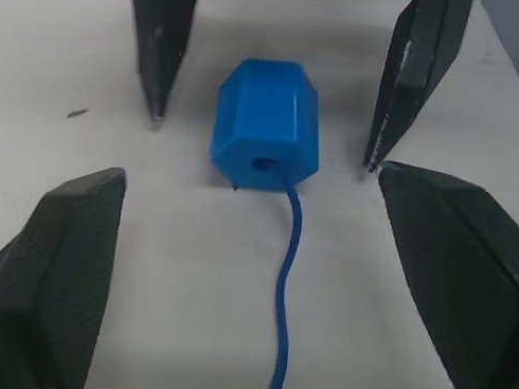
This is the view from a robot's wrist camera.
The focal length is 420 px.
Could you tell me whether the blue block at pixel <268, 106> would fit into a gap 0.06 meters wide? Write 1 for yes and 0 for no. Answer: 1
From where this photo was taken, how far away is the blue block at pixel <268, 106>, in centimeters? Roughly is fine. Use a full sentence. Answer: The blue block at pixel <268, 106> appears at a camera distance of 12 centimeters.
